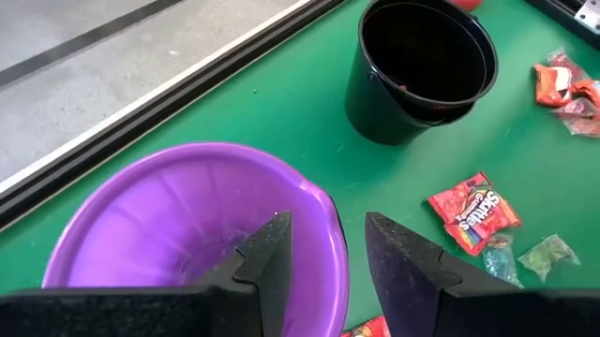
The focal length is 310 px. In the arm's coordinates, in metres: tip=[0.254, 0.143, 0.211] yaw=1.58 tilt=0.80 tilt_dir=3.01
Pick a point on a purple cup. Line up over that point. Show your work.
Purple cup: pixel (178, 233)
Spot straight below the gripper: (282, 282)
Error right in the image ≈ -0.098 m
Error up in the image ≈ 0.036 m
Image right, in the arm's axes = (cos(yaw), sin(yaw)) = (cos(1.58), sin(1.58)) = (-0.009, 1.000)
Image up, in the arm's axes = (-sin(yaw), cos(yaw)) = (-1.000, -0.009)
Move = error right × image right + error up × image up = -0.098 × (-0.009, 1.000) + 0.036 × (-1.000, -0.009) = (-0.035, -0.098) m
Goal = tip + move = (0.254, 0.143) + (-0.035, -0.098) = (0.219, 0.045) m
Length of the move = √((-0.035)² + (-0.098)²) = 0.104 m
Lined up already (within 0.02 m)? 0.104 ≥ 0.02, so no
